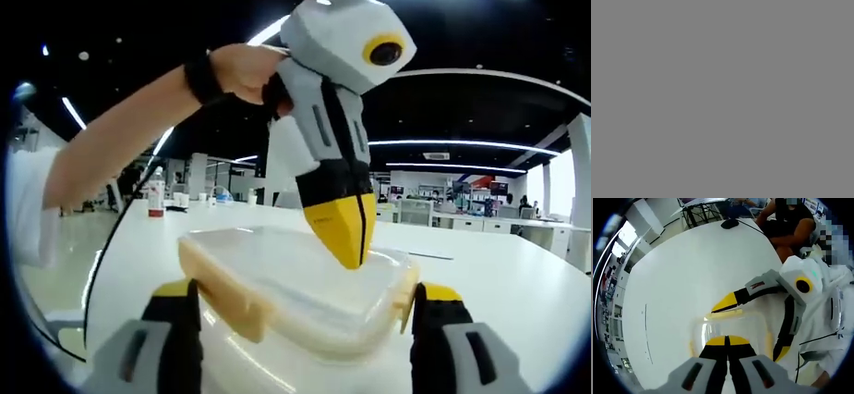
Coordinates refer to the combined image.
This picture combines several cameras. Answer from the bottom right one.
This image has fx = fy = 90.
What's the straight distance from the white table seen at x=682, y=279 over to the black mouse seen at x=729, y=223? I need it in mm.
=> approx. 313mm
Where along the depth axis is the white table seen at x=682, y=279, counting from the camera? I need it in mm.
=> approx. 249mm
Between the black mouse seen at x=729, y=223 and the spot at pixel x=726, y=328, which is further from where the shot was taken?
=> the black mouse seen at x=729, y=223
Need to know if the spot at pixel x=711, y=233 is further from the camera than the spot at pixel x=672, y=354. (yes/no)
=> yes
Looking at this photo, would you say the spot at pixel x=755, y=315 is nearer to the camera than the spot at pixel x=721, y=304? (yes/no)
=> no
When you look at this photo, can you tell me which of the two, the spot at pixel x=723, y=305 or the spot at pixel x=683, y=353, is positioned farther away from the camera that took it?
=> the spot at pixel x=683, y=353
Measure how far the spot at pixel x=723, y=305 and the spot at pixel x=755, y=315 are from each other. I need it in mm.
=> approx. 97mm
